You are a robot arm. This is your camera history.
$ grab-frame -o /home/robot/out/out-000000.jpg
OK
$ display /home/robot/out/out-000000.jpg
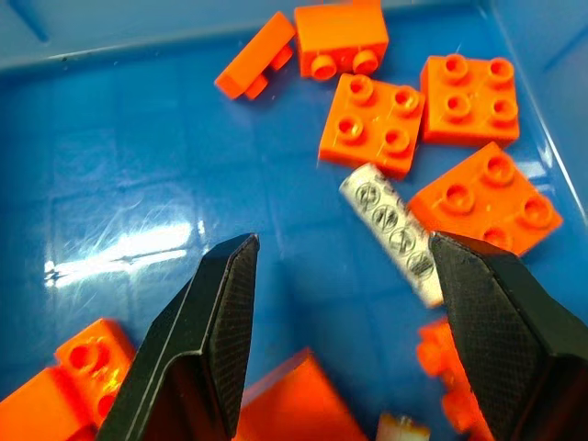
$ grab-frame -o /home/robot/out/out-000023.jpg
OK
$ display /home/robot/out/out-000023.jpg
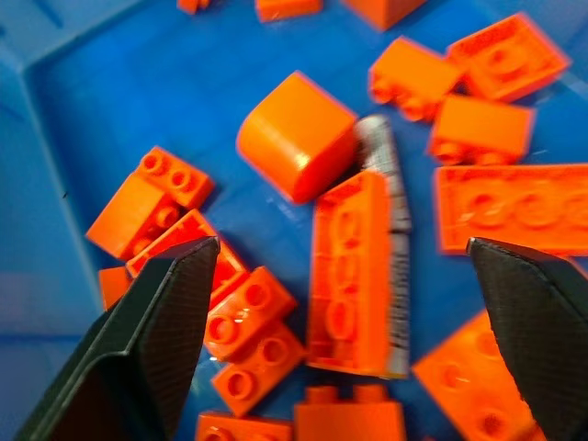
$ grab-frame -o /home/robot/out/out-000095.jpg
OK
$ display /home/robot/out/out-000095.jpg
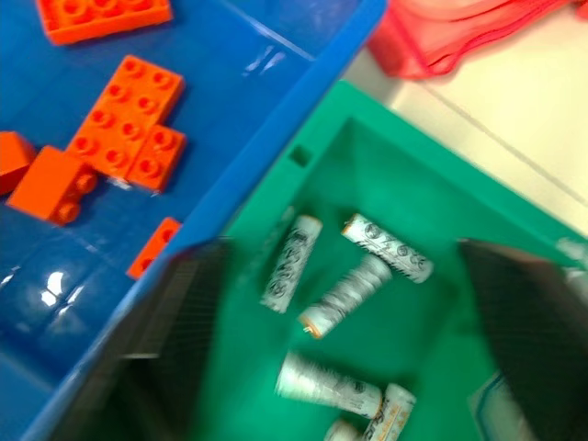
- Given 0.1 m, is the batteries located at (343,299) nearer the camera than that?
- no
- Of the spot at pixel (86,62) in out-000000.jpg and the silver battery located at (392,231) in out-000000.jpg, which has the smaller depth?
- The silver battery located at (392,231) in out-000000.jpg, by the look of it.
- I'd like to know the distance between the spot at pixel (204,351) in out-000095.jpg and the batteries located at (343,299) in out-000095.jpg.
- Estimated: 0.108 m.
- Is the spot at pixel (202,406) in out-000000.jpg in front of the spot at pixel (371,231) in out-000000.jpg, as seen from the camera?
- yes
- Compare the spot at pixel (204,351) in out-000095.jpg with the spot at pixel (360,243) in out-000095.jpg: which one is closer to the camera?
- Should be the spot at pixel (204,351) in out-000095.jpg.
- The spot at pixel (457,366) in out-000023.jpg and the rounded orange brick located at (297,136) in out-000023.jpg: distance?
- Best guess: 0.090 m.
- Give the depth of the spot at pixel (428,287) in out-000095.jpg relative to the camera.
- Maybe 0.189 m.
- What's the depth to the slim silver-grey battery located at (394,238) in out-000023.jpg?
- It's about 0.125 m away.
